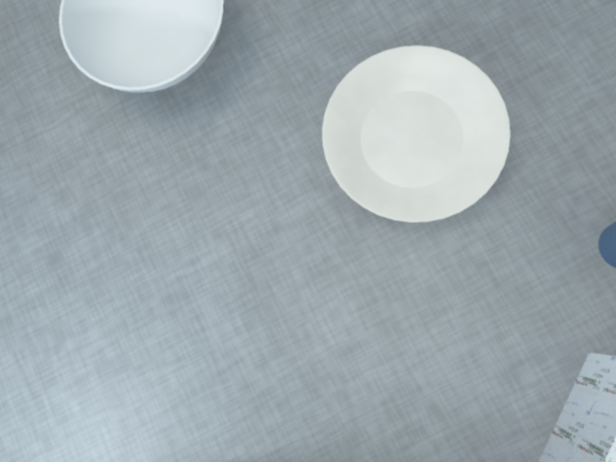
[request] Is it the case that the spot at pixel (x=575, y=418) is closer to the camera than the plate at (x=415, y=133)?
[reply] Yes.
[request] The spot at pixel (x=592, y=373) and the bowl at (x=141, y=25): which one is nearer to the camera?
[reply] The spot at pixel (x=592, y=373).
[request] How far off is the spot at pixel (x=427, y=156) from whoever took this picture?
[reply] About 54.1 cm.
